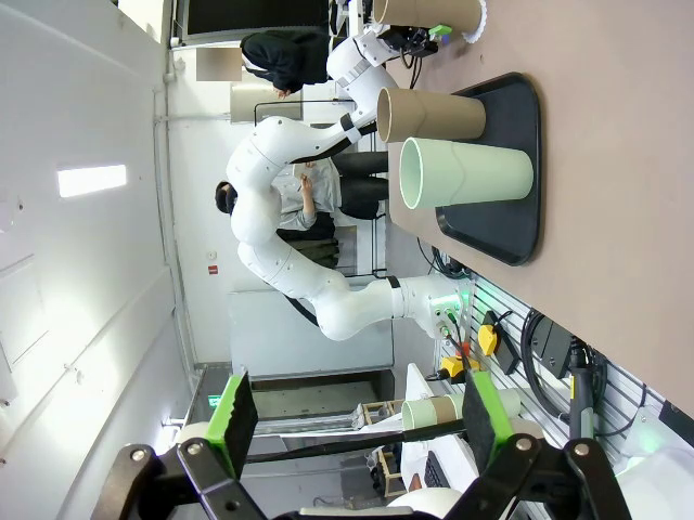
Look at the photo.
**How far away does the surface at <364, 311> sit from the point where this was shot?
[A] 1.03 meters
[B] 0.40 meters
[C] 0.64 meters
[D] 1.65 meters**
A

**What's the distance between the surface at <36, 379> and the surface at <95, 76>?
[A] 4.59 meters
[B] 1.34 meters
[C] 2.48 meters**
C

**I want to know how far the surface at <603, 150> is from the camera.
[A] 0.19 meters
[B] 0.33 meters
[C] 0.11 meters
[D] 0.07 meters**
B

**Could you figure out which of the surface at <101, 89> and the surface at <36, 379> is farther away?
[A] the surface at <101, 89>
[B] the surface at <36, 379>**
A

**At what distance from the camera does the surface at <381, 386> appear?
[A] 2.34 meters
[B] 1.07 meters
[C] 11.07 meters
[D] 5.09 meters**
D

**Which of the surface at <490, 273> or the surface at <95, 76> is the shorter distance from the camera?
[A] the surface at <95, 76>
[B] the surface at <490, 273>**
B

